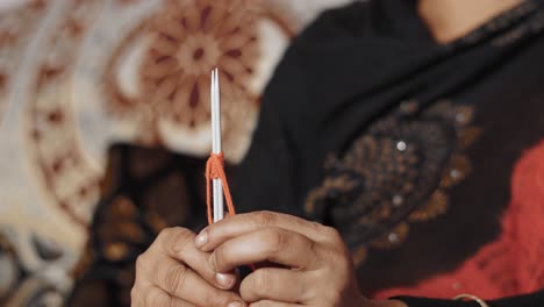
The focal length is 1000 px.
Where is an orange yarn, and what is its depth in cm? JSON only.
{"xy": [216, 175], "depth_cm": 62.5}
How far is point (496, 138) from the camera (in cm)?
86.1
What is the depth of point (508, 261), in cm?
82.9
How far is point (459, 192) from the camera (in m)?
0.862
